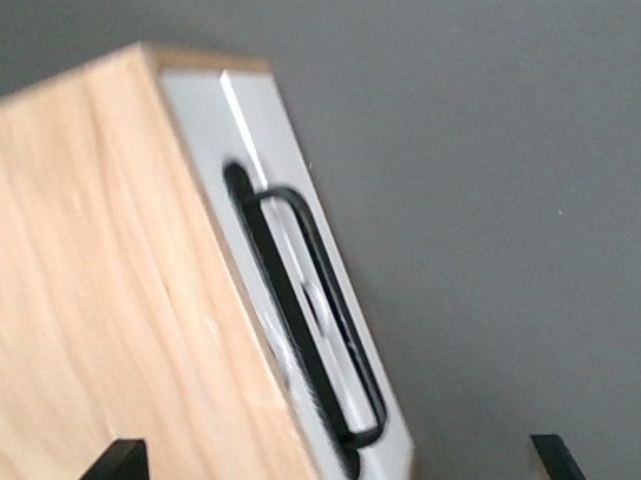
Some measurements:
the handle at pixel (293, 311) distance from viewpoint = 384 mm
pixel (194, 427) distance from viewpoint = 353 mm
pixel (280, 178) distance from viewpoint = 445 mm
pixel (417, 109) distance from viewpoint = 496 mm
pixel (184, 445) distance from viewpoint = 357 mm
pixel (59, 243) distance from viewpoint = 346 mm
